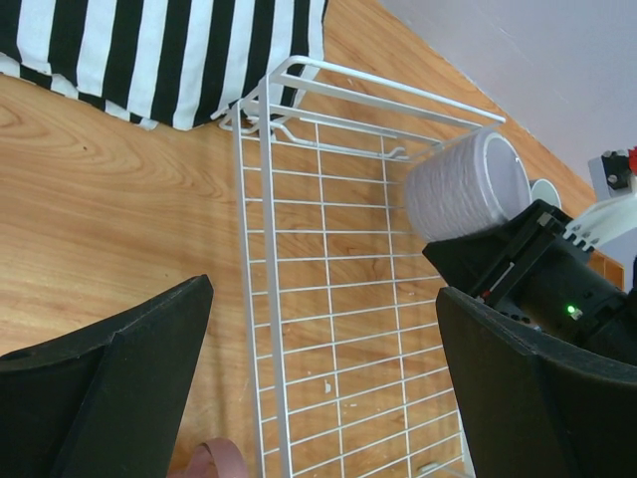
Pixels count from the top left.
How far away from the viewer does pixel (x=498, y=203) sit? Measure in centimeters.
32.9 centimeters.

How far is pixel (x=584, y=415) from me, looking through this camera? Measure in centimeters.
6.4 centimeters.

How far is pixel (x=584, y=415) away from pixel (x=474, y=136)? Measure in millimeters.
319 millimeters.

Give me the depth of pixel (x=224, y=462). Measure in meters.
0.243 meters.

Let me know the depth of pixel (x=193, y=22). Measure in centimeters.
34.4 centimeters.

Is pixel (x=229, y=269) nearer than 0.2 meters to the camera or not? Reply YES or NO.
NO.

